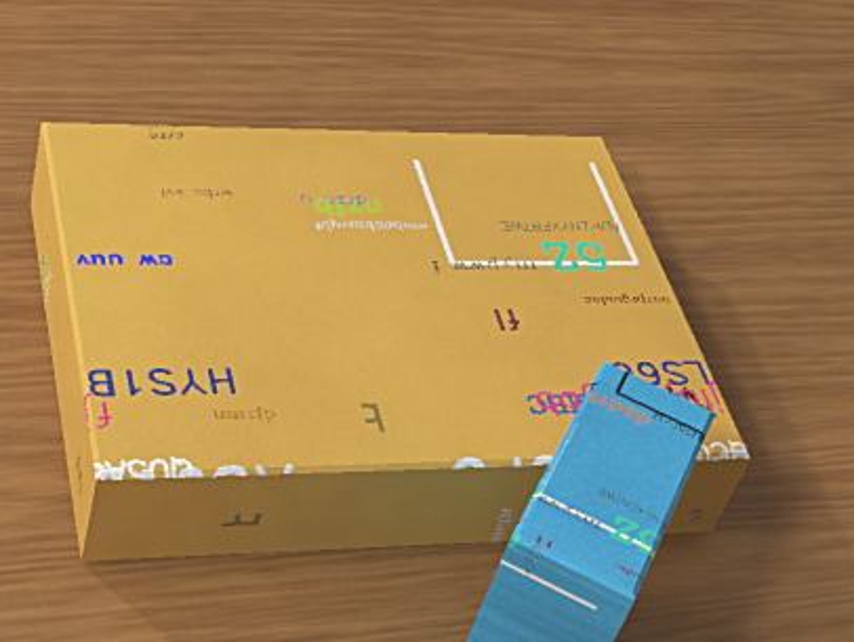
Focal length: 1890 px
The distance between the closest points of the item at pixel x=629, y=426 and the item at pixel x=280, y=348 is 1 centimetre.
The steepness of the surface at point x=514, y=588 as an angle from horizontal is 90°.
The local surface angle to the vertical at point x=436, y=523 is 0°.
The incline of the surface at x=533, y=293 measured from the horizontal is 0°.
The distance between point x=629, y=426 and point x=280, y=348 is 7 centimetres.
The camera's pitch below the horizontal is 43°.
